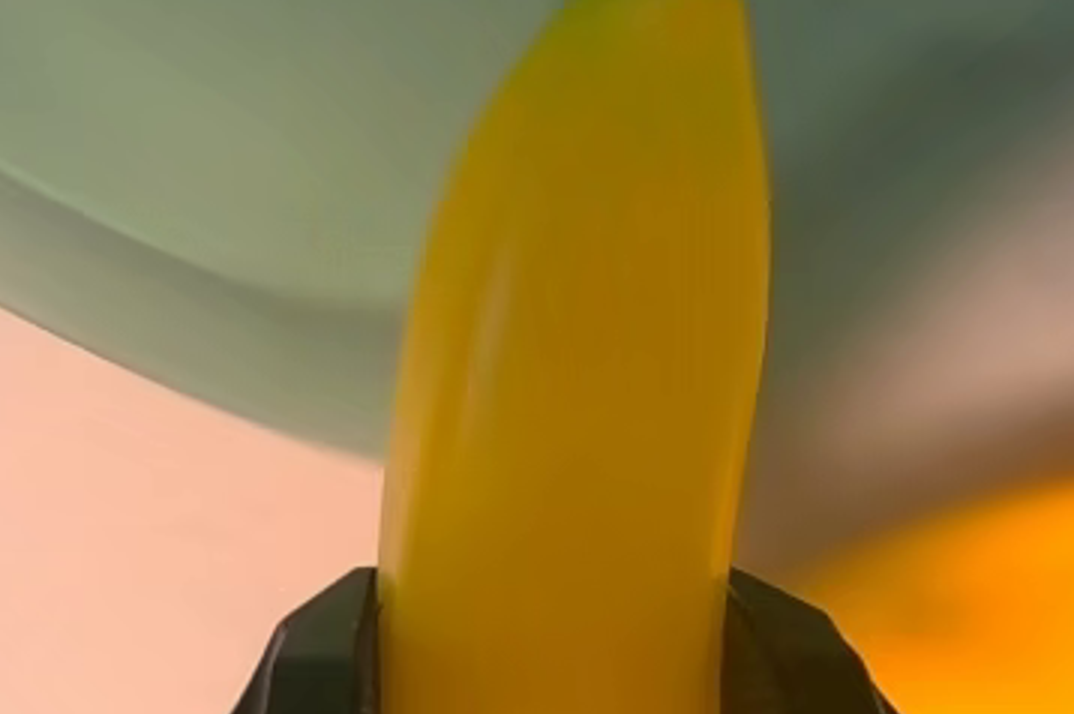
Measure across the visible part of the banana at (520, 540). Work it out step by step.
Physical span ≈ 3.4 cm
Edge pixels: (382, 542), (733, 539)
Span in pixels = √((733 - 382)² + (542 - 539)²) = 351 px
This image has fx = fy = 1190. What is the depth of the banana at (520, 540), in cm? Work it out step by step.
Distance from the camera = focal length · physical span / span in pixels = 1190 · 3.4 / 351 = 11.5 cm
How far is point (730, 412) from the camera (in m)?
0.108
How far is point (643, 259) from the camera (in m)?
0.102
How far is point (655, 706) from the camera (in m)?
0.112
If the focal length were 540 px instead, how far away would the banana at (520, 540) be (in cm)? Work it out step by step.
Distance from the camera = focal length · physical span / span in pixels = 540 · 3.4 / 351 = 5.2 cm
